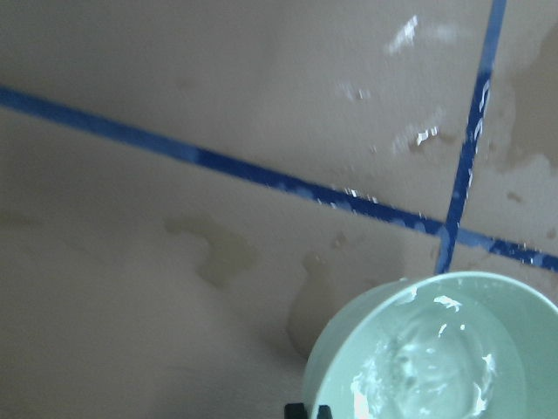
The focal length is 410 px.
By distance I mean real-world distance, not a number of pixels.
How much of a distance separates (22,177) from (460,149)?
0.810 feet

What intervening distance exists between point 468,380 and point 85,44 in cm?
25.9

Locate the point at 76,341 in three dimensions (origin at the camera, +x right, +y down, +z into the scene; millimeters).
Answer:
(-104, 67, 207)

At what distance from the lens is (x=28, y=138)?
7.94 inches

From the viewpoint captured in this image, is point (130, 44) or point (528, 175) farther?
point (528, 175)

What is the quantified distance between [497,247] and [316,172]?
128mm

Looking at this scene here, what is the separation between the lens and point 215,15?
8.65 inches

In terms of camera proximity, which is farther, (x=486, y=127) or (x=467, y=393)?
(x=486, y=127)

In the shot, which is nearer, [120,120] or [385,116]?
[120,120]

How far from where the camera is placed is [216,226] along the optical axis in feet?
0.727

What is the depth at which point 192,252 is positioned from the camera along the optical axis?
219mm

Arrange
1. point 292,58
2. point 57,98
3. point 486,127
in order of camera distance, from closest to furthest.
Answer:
point 57,98 → point 292,58 → point 486,127

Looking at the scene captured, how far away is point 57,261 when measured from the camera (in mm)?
205

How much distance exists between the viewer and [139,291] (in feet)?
0.700

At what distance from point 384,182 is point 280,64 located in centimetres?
9.1

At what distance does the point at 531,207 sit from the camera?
0.263 metres

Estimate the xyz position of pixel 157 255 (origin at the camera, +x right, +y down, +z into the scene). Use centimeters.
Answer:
(-6.5, 2.3, 21.5)

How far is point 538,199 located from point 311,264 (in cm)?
15.9

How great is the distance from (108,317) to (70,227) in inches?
1.98

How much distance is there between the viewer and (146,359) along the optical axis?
0.705ft

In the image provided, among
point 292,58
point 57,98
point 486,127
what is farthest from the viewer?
point 486,127

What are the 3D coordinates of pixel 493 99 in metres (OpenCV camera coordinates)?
(0.136, -0.071, 0.256)

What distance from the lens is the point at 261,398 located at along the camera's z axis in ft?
0.749
